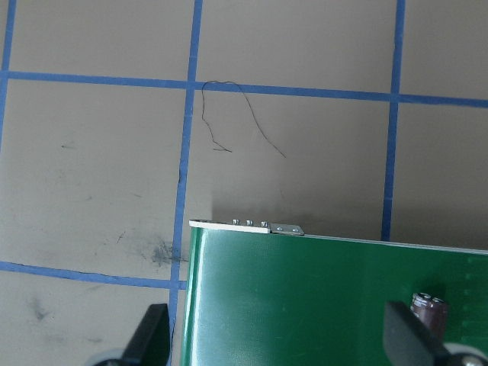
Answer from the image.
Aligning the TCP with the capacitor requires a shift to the right.
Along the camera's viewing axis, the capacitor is 32.5 cm out.
